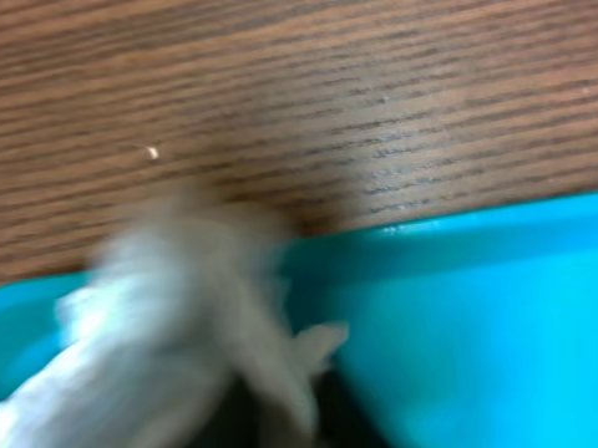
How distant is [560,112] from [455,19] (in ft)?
0.117

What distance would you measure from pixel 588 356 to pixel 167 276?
0.106 m

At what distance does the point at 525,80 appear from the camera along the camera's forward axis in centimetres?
10.3

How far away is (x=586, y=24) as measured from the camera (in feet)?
0.338

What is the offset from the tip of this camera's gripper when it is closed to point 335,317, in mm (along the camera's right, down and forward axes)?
(12, -10, 7)

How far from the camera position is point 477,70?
104mm

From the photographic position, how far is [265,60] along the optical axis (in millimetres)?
106

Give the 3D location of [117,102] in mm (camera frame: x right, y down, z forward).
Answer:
(-48, -32, 107)

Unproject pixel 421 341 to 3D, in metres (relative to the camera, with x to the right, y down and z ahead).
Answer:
(0.031, 0.030, 0.102)

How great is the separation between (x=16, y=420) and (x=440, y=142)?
12.5 centimetres

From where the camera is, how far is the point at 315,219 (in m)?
0.104

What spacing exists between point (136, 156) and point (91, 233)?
0.078ft

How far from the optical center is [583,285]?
10.0 cm

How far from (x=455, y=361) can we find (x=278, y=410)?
5.0cm

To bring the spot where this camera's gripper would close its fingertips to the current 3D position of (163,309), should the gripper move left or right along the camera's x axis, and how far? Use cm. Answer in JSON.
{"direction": "left", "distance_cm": 3.0}

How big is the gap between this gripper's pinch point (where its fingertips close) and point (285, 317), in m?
0.013

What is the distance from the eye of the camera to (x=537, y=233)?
0.092 m

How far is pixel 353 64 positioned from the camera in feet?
0.344

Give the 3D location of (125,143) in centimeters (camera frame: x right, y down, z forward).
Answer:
(-4.6, -2.1, 10.6)

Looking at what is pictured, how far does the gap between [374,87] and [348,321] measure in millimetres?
60

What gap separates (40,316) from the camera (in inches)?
3.80
